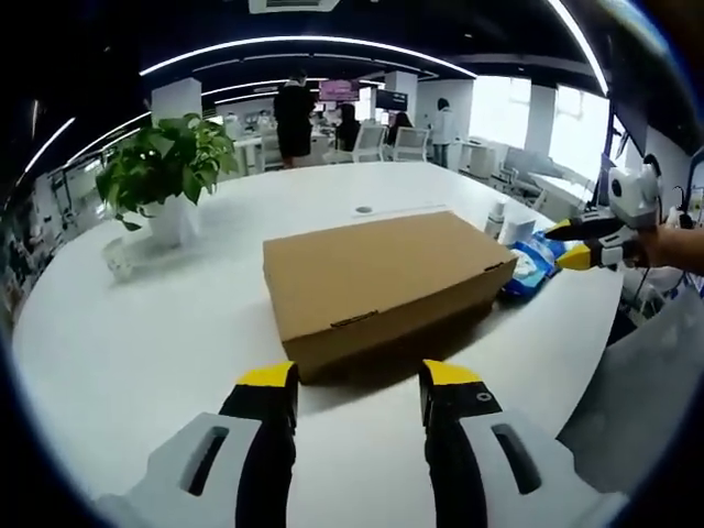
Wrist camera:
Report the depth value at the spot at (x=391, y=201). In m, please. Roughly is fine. About 0.64 m from the camera.
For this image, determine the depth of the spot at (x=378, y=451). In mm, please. Its depth is about 158 mm.
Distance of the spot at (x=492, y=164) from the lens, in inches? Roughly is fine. Its depth is about 163 in.
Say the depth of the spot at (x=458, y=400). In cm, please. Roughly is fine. 6 cm from the camera.
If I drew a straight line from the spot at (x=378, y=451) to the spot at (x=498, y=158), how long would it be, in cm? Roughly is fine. 549 cm or so.
